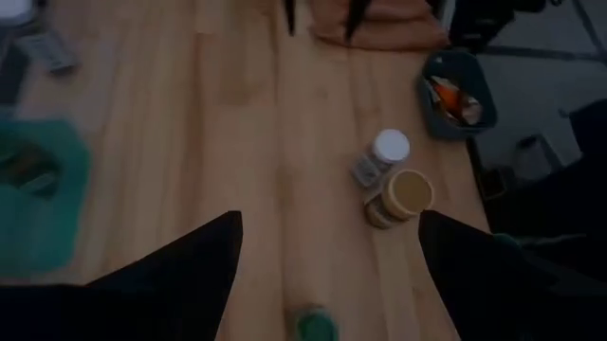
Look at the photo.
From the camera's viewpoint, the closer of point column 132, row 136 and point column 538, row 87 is point column 132, row 136.
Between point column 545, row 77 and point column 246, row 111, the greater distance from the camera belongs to point column 545, row 77.
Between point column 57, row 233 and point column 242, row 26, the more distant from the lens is point column 242, row 26.
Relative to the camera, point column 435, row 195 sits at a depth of 50 centimeters.
